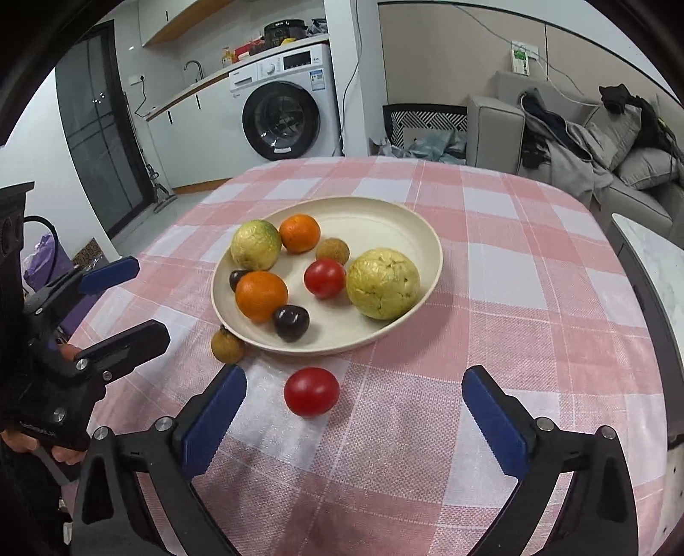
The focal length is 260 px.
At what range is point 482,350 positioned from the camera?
16.8 cm

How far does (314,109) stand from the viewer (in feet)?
3.788

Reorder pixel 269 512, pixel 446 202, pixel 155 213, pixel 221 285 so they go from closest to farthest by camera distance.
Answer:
pixel 269 512
pixel 221 285
pixel 446 202
pixel 155 213

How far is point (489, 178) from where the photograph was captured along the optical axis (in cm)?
37.1

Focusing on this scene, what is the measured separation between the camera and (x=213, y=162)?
5.403 ft

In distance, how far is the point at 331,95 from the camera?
1.109 metres

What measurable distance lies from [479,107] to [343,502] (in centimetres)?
122.4

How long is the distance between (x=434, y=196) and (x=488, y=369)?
25.5 centimetres

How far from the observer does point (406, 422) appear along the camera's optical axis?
141 mm

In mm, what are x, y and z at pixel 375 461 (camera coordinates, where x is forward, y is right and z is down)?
(127, 13, 94)

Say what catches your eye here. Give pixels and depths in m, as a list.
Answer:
- cream plate (385, 205): 0.271 m
- red tomato (324, 278): 0.199 m
- washing machine (282, 116): 1.284 m

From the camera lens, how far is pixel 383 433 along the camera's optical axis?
13.9 cm

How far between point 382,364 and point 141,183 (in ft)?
8.983

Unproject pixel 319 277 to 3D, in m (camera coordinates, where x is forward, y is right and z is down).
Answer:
(0.199, -0.025, -0.014)

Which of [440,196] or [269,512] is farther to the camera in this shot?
[440,196]

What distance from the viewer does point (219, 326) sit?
20.8cm

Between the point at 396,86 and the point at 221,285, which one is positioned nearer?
the point at 221,285

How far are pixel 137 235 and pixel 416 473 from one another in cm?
248.4
